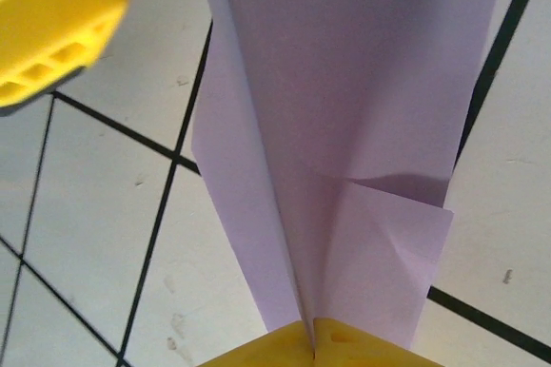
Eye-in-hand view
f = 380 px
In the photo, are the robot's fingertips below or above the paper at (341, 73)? In the photo, the robot's fingertips are below the paper at (341, 73).
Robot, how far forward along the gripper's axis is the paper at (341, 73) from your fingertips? Around 0.053 metres to go.
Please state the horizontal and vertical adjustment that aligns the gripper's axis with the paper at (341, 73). Move 0.009 metres to the right and 0.056 metres up.
